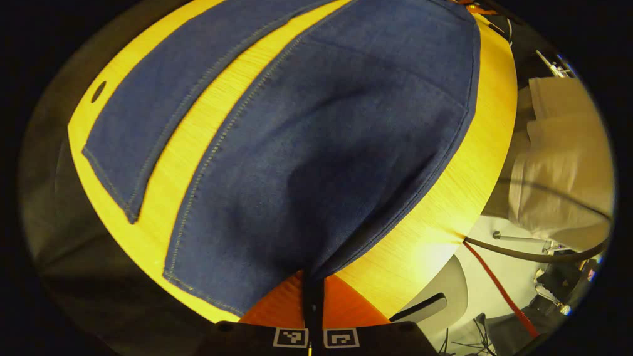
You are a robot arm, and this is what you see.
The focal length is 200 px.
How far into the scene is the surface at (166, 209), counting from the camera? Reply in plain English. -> Close to 195 mm.
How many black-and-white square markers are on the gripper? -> Two
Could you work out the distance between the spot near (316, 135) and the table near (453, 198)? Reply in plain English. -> Just about 163 mm.
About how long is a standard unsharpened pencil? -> About 19 centimetres
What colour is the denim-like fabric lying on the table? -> Dark blue
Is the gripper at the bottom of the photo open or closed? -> It looks closed
